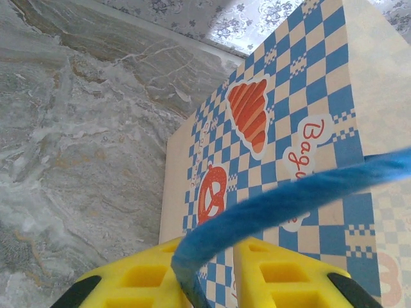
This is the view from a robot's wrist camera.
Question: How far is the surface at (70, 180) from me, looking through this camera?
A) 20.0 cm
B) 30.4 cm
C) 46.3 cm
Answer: B

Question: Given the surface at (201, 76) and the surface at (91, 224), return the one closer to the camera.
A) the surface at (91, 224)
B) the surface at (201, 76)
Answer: A

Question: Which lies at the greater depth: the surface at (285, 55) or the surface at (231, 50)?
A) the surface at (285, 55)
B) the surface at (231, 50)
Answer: B

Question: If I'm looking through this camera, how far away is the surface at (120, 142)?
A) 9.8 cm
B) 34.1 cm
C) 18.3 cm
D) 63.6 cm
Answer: B

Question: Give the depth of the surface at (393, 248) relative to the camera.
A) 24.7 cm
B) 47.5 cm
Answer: A

